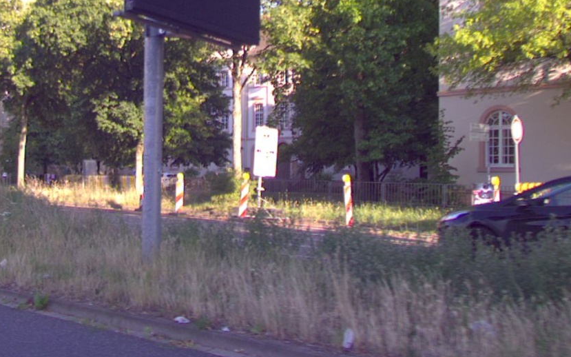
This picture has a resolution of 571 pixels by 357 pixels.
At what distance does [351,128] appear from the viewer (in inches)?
1464

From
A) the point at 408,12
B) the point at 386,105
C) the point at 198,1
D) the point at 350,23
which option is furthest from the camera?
the point at 408,12

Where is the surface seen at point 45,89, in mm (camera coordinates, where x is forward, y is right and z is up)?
(34400, -12545, 4494)

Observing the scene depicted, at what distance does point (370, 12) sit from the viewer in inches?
1163

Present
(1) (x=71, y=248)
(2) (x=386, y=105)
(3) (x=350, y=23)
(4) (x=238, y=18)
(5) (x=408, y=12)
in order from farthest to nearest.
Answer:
(5) (x=408, y=12)
(2) (x=386, y=105)
(3) (x=350, y=23)
(1) (x=71, y=248)
(4) (x=238, y=18)

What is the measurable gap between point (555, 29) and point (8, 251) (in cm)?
1846

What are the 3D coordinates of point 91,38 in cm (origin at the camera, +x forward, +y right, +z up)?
(2544, -744, 523)

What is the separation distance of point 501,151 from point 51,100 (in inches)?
885

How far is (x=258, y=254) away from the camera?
835cm

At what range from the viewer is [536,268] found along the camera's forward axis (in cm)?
661

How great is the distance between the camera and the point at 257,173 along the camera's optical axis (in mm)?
23489

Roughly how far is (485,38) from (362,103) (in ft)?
40.8

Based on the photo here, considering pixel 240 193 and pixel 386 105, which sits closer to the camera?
pixel 240 193

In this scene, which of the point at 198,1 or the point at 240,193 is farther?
the point at 240,193

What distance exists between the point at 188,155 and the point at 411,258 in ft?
102

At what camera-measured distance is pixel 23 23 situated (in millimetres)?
31483

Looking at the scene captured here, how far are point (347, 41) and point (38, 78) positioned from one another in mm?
16149

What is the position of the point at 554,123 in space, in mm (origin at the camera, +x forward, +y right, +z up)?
(26420, 9350, 1939)

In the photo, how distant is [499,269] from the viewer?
257 inches

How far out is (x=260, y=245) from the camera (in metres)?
8.21

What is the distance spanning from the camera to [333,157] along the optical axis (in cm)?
3838

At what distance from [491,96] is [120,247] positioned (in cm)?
2250

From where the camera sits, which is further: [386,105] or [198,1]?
[386,105]
